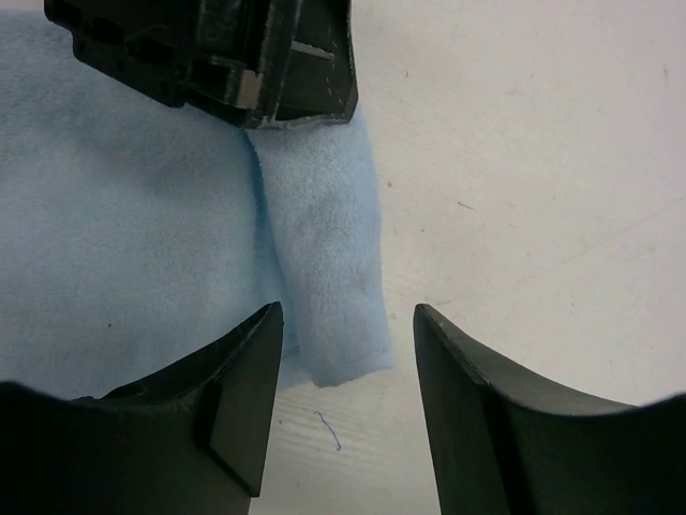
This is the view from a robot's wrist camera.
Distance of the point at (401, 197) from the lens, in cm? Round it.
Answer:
The point at (401, 197) has a depth from the camera of 23 cm.
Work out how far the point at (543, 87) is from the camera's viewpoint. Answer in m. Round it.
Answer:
From the viewpoint of this photo, the point at (543, 87) is 0.27 m away.
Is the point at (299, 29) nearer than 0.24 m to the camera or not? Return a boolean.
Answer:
true
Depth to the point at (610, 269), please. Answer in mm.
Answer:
From the viewpoint of this photo, the point at (610, 269) is 277 mm away.
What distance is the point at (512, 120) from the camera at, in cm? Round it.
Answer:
The camera sees the point at (512, 120) at a depth of 26 cm.
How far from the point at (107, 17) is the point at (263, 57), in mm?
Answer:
The point at (263, 57) and the point at (107, 17) sit about 41 mm from each other.
